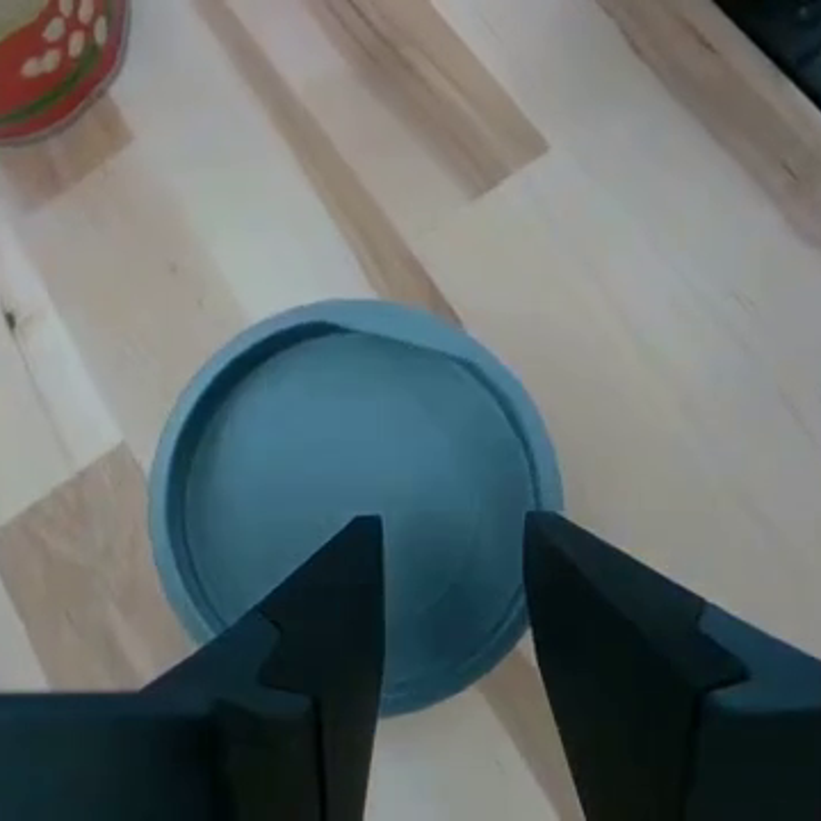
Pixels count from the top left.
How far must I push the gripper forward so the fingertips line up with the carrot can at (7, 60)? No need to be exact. Approximately 10 cm.
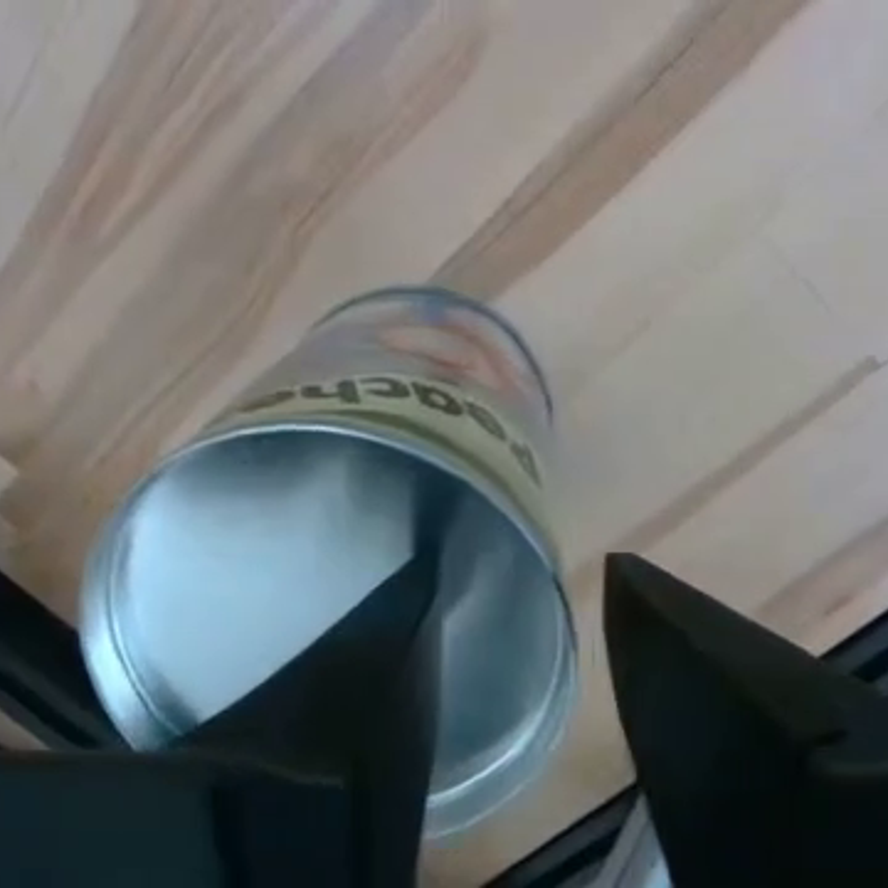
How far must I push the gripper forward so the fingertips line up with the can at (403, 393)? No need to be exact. Approximately 1 cm.
